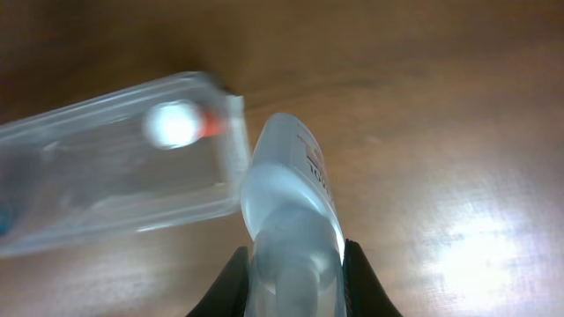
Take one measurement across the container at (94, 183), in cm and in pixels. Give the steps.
Real size ~ 18.8 cm
Edges: (105, 95), (131, 231)
Size in the image = sqrt((131 - 105)**2 + (231 - 95)**2) = 138 px
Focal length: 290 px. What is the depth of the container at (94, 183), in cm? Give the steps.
Distance from the camera = focal length * real size / size in the image = 290 * 18.8 / 138 = 39.5 cm
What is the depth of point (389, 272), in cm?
35.5
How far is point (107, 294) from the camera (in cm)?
42.6
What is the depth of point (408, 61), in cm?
31.1
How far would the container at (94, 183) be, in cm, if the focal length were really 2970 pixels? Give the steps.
Distance from the camera = focal length * real size / size in the image = 2970 * 18.8 / 138 = 404.6 cm
